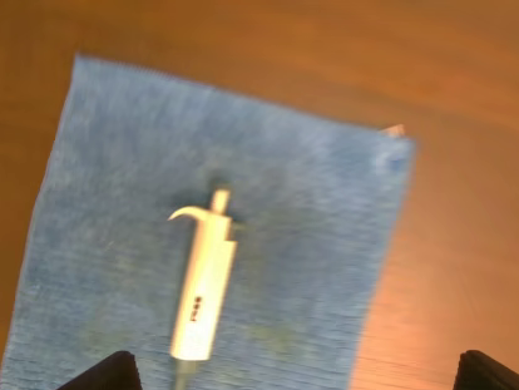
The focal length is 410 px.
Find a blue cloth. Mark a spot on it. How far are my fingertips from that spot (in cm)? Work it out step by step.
Where the fingertips would meet: at (287, 377), depth ≈ 9.6 cm
Blue cloth: at (161, 136), depth ≈ 34.0 cm
Forward = object depth − fingertip depth = 34.0 − 9.6 = 24.4 cm
Right of the fingertips ≈ -10.6 cm
Down from the fingertips ≈ -11.2 cm
Straight-line distance = √(forward² + right² + down²) = √(24.4² + (-10.6)² + (-11.2)²) = 28.9 cm
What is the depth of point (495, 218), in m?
0.364
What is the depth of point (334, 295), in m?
0.355
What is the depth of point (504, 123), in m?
0.361
